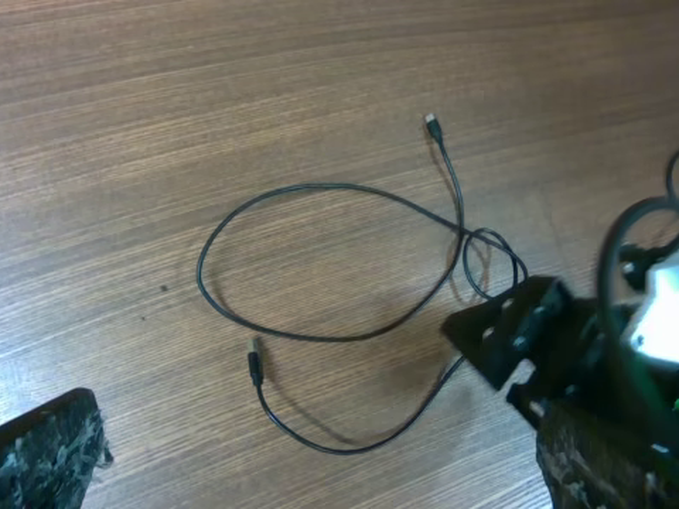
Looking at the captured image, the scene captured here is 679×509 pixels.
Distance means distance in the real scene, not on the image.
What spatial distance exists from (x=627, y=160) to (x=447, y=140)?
19.0cm

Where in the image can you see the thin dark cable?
(326, 187)

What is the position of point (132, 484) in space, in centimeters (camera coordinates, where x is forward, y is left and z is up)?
(30.3, 14.0, -15.6)

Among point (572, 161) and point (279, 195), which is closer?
point (279, 195)

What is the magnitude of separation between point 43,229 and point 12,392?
0.114m

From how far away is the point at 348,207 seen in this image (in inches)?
14.98

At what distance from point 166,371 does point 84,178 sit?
0.157 metres

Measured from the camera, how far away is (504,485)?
0.359 meters

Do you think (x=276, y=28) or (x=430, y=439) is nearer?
(x=430, y=439)

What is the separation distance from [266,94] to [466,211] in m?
0.199

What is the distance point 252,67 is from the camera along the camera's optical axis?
1.272 feet

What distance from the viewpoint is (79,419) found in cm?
8.6

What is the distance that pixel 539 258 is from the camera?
41.0 cm

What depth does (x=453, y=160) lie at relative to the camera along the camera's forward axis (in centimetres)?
41.2

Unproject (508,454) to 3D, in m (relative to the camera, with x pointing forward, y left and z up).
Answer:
(0.365, -0.134, -0.159)

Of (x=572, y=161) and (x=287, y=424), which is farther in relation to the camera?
(x=572, y=161)

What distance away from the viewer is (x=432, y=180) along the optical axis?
403 millimetres

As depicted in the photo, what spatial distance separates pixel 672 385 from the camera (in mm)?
206
